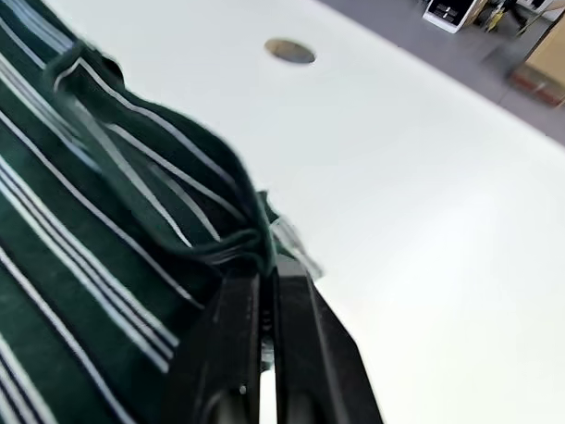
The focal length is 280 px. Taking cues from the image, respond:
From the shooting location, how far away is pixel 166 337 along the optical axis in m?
0.11

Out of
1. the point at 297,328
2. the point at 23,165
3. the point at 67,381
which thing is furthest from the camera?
the point at 23,165

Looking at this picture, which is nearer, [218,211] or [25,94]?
[218,211]

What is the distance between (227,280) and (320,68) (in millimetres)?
304

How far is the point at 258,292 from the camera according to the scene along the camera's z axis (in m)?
0.07

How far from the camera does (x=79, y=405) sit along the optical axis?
0.10 meters

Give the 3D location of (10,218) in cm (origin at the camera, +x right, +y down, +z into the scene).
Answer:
(-12.8, 0.3, 12.8)

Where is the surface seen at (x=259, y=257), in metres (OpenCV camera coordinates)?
(-0.008, 0.016, 0.097)

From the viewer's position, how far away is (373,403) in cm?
5.2

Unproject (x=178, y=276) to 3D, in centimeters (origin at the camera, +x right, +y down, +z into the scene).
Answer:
(-4.4, 2.7, 11.5)

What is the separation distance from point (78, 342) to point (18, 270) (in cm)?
4.4

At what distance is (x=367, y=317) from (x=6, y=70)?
0.29 metres

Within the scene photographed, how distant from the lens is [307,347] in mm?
57

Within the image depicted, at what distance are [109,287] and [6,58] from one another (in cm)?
20.4

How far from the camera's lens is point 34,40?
22.0 cm

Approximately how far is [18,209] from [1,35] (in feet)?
0.59

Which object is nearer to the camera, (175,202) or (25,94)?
(175,202)

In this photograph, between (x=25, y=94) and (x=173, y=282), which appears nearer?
(x=173, y=282)

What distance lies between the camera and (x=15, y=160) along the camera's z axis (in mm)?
146

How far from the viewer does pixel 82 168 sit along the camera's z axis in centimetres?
14.8

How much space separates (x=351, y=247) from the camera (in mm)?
189

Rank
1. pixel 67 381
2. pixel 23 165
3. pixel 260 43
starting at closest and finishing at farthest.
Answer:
1. pixel 67 381
2. pixel 23 165
3. pixel 260 43

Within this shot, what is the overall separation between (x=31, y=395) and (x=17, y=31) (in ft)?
0.89
